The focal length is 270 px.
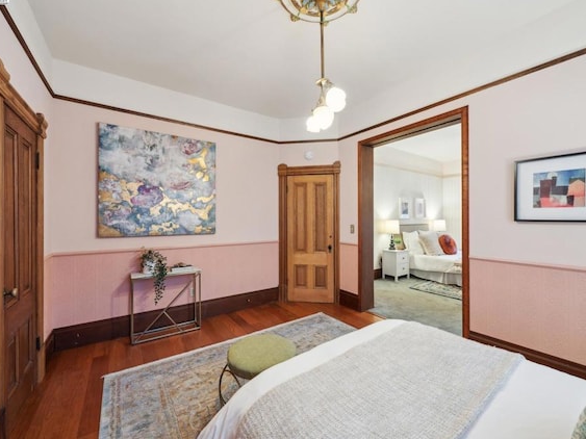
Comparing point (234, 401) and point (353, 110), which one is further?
point (353, 110)

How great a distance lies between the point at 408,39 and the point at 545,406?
2.61 meters

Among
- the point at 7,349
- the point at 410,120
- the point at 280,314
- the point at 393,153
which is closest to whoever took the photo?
the point at 7,349

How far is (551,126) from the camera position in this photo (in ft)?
6.54

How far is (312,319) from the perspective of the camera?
3.37m

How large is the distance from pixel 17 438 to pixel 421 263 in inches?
223

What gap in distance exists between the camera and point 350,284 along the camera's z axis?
12.6ft

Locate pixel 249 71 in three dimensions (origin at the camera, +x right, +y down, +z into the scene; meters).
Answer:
(-0.45, -1.55, 2.86)

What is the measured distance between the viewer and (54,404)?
1950 mm

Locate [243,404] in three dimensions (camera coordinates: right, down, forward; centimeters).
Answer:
(-19, 73, 107)

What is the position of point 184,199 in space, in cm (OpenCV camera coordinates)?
(-130, -25, 334)

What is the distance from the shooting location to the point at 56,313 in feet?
8.92

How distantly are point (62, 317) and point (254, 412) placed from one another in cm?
276

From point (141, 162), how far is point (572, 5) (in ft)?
13.1

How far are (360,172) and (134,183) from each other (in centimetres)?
274

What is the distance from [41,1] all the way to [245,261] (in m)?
3.05

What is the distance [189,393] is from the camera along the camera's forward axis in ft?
6.62

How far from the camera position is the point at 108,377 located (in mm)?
2249

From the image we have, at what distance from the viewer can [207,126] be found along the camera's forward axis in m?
3.54

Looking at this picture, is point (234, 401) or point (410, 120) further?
point (410, 120)

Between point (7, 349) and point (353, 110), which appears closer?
point (7, 349)

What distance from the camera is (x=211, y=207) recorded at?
3.53 metres

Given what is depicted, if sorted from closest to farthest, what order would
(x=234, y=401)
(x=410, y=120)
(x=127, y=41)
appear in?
(x=234, y=401) < (x=127, y=41) < (x=410, y=120)
